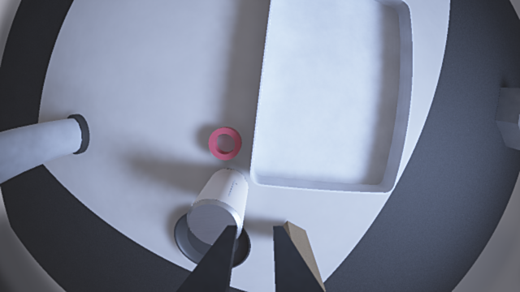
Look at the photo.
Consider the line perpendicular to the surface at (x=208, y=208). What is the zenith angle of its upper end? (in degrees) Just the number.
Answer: 2
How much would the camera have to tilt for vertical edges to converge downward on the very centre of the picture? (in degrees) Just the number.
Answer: 11
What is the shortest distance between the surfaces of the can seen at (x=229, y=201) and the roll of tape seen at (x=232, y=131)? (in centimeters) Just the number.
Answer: 2
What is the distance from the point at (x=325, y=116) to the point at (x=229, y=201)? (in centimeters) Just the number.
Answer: 20
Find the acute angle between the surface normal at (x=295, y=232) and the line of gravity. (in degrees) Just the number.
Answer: 90
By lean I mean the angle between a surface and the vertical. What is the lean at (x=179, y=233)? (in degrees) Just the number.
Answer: 58
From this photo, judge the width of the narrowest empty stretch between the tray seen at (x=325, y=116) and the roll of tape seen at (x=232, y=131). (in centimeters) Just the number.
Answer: 2
